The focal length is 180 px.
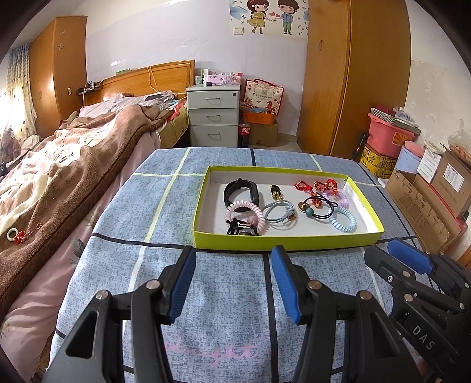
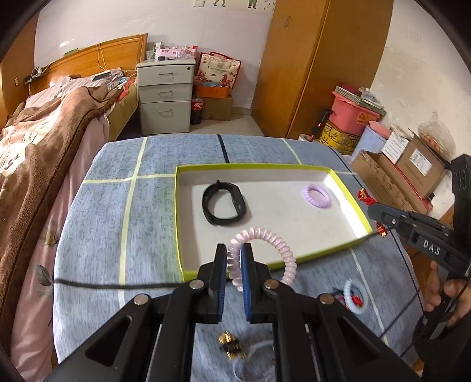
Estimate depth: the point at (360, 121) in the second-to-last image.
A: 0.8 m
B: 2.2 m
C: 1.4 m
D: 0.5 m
A: 0.8 m
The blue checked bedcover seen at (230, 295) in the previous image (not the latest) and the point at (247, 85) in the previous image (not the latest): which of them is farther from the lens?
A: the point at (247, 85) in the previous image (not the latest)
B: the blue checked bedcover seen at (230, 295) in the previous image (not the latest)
A: the point at (247, 85) in the previous image (not the latest)
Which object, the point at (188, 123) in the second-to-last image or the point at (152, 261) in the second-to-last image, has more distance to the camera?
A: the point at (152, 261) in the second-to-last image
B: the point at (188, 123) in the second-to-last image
B: the point at (188, 123) in the second-to-last image
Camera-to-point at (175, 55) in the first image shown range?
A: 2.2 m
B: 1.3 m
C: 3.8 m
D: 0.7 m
B: 1.3 m
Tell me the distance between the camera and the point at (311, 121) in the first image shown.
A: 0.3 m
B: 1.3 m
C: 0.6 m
B: 1.3 m
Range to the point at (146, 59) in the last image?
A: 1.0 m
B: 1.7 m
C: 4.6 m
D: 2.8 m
A: 1.0 m
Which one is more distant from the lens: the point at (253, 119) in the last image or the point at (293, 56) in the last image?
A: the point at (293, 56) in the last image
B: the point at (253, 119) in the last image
B: the point at (253, 119) in the last image
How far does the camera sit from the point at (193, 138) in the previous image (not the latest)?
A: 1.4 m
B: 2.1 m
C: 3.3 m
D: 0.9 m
A: 1.4 m
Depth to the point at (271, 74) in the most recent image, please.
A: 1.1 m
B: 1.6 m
A: 1.1 m
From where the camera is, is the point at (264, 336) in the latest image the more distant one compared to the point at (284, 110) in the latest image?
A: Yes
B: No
B: No
